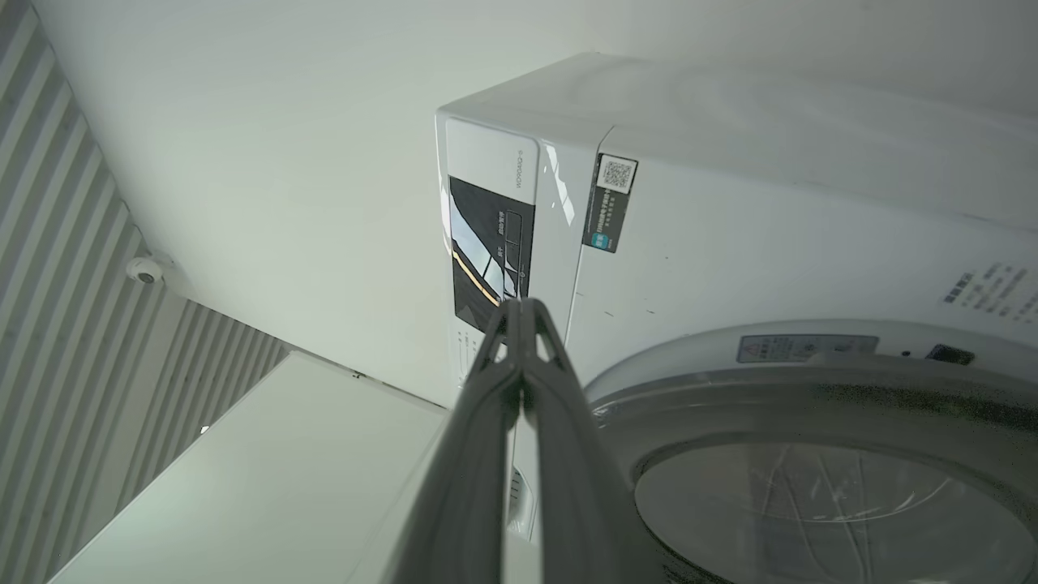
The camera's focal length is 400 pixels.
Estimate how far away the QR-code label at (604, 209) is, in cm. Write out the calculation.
Physical size ≈ 6.7 cm
Edge pixels: (595, 248), (618, 156)
Size in the image = √((618 − 595)² + (248 − 156)²) = 95 px
Distance from the camera = focal length × physical size ÷ size in the image = 400 × 6.7 ÷ 95 = 28.2 cm
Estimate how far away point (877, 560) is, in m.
0.408
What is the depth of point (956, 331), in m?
0.231
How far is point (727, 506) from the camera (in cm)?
46.1
